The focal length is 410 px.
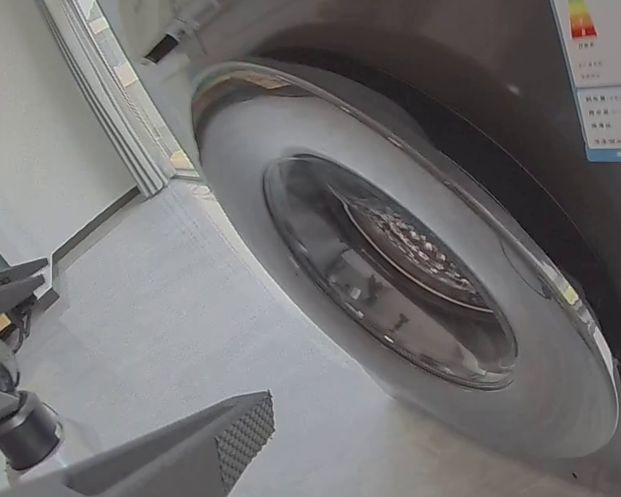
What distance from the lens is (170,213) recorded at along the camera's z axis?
295.2 centimetres

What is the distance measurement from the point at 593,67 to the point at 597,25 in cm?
1.7

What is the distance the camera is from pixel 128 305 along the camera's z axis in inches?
81.74

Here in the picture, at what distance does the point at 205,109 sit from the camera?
351 mm

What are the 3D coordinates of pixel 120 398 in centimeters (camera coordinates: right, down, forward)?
(-68.3, 52.3, 146.5)

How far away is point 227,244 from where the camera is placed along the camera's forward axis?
199.9 cm

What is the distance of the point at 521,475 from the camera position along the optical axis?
577 millimetres

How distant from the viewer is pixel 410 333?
0.516 metres

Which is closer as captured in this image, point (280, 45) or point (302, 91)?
point (302, 91)

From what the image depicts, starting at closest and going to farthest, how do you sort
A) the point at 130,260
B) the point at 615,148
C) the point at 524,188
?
the point at 615,148
the point at 524,188
the point at 130,260

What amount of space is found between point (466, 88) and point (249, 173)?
0.893 ft

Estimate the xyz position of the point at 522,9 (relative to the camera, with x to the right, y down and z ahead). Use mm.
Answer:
(77, -93, 128)

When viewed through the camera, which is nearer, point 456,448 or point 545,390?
point 545,390

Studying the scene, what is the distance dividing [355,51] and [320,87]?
36mm

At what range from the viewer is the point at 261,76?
9.39 inches

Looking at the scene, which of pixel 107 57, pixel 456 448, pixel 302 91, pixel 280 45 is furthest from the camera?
pixel 107 57

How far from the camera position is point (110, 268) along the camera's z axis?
2.754m

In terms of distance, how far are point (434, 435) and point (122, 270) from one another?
89.96 inches

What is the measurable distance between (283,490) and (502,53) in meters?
0.913

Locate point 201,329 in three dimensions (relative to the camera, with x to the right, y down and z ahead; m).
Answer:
(-0.391, 0.286, 1.525)

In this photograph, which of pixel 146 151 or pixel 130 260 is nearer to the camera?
pixel 130 260

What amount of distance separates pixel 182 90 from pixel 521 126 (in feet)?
1.297

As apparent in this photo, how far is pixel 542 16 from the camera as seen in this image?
124 millimetres
